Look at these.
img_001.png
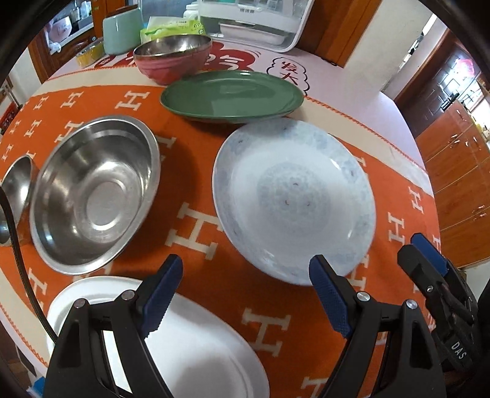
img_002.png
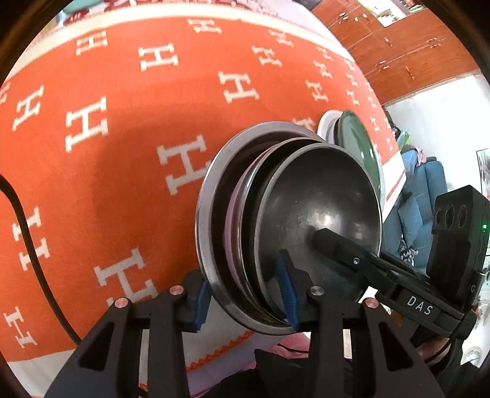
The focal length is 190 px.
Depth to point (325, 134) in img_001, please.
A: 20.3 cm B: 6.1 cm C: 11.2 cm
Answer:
A
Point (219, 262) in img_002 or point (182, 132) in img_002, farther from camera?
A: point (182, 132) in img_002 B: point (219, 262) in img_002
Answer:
A
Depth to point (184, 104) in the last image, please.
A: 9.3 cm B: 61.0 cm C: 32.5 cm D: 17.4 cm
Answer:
D
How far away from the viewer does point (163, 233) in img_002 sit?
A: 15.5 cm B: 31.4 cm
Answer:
A
